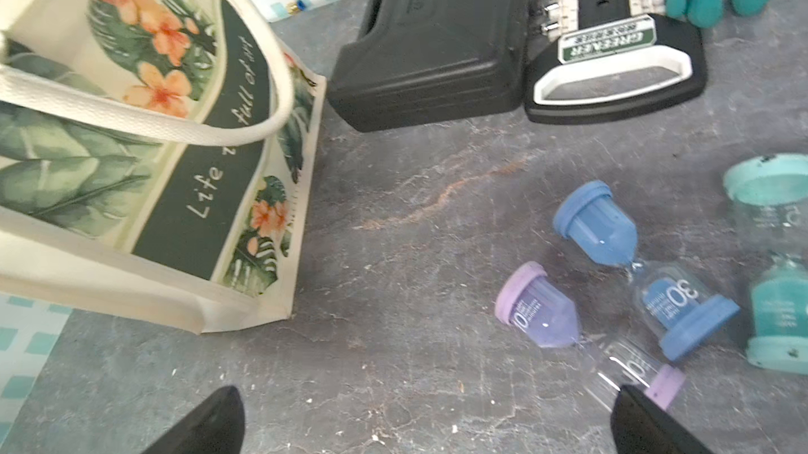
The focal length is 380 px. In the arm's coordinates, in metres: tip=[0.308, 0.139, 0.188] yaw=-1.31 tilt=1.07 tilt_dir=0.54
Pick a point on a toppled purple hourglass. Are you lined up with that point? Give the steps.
Toppled purple hourglass: pixel (545, 319)
Going straight down, the gripper lands at: (559, 433)
Error right in the picture ≈ 0.007 m (as if seen from straight overhead; perspective puts the point's pixel left of the landing spot)
Error up in the picture ≈ 0.055 m
Picture right, in the arm's axes = (cos(yaw), sin(yaw)) = (cos(-1.31), sin(-1.31)) = (0.258, -0.966)
Picture up, in the arm's axes = (-sin(yaw), cos(yaw)) = (0.966, 0.258)
Move = error right × picture right + error up × picture up = 0.007 × (0.258, -0.966) + 0.055 × (0.966, 0.258) = (0.055, 0.007) m
Goal = tip + move = (0.308, 0.139) + (0.055, 0.007) = (0.363, 0.146) m
Distance to move = √(0.055² + 0.007²) = 0.055 m
Lined up (within 0.02 m)? 0.055 ≥ 0.02, so no
